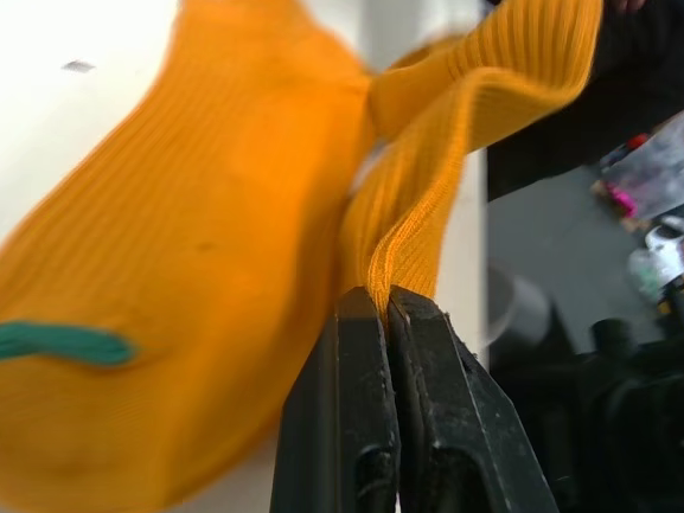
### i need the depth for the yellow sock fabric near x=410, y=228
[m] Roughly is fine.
Maybe 0.11 meters.

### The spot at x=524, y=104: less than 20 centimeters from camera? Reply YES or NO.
YES.

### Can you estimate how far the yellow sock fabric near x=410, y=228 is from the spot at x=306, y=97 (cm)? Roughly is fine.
They're about 9 centimeters apart.

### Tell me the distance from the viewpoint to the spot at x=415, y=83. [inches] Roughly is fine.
Close to 6 inches.

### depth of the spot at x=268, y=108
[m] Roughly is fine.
Looks like 0.16 meters.

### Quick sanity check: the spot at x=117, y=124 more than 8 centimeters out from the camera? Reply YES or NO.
YES.

